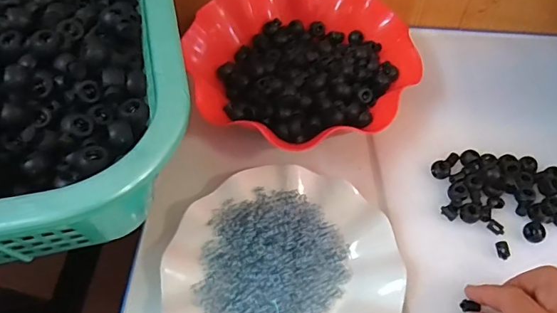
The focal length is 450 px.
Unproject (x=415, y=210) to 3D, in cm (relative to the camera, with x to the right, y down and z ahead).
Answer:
(12.4, 4.9, 39.6)

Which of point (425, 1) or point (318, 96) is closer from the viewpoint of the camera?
point (318, 96)

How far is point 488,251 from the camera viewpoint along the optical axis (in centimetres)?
37.0

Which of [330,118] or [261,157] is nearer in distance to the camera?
[330,118]

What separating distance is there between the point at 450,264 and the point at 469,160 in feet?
0.35

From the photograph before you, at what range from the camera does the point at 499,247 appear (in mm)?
370

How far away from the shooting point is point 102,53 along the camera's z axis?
0.28 m

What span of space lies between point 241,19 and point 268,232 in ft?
0.81

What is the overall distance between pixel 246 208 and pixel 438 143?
199mm

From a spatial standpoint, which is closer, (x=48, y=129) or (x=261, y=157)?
(x=48, y=129)

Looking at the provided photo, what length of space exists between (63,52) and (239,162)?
19.2 centimetres

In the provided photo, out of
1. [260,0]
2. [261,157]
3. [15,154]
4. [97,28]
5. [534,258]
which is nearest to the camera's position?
[15,154]

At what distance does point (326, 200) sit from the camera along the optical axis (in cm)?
39.4

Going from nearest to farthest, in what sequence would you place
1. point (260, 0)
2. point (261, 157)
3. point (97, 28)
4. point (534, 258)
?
point (97, 28), point (534, 258), point (261, 157), point (260, 0)

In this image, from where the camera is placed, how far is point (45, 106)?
282mm

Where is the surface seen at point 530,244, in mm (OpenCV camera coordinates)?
(217, 76, 372)

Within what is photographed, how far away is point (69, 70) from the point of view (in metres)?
0.28

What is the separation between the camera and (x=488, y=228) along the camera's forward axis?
38.2 cm

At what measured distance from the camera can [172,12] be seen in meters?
0.26

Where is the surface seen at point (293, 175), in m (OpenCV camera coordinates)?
(0.014, 0.017, 0.403)

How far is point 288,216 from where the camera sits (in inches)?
14.78

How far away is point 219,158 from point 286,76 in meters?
0.10

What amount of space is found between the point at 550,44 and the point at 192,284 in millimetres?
487
